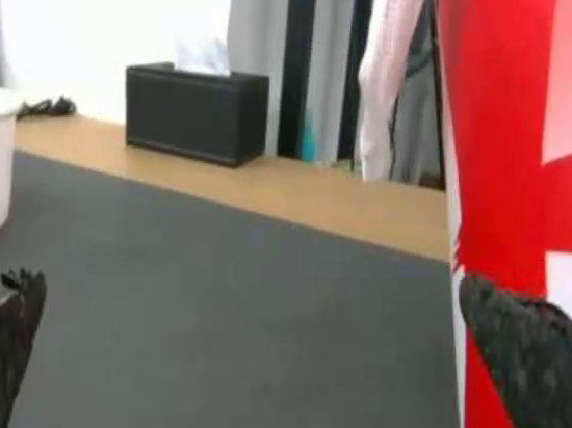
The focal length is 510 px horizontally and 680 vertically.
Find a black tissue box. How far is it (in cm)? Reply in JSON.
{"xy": [197, 112], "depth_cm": 75.9}
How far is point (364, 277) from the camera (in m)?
0.477
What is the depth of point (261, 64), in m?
1.006
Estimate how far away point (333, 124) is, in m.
1.485
